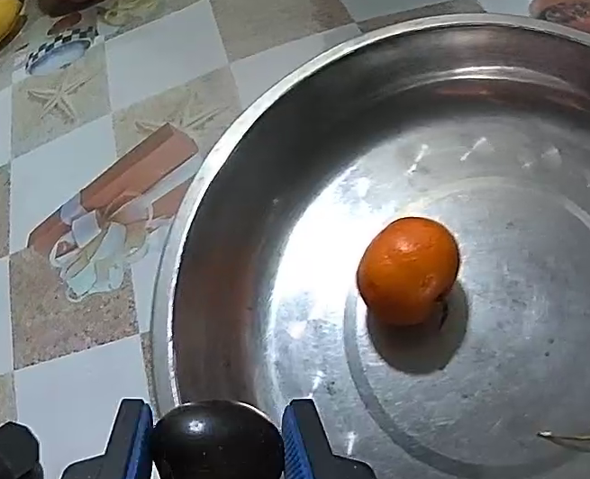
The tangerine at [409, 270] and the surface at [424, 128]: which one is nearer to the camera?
the tangerine at [409, 270]
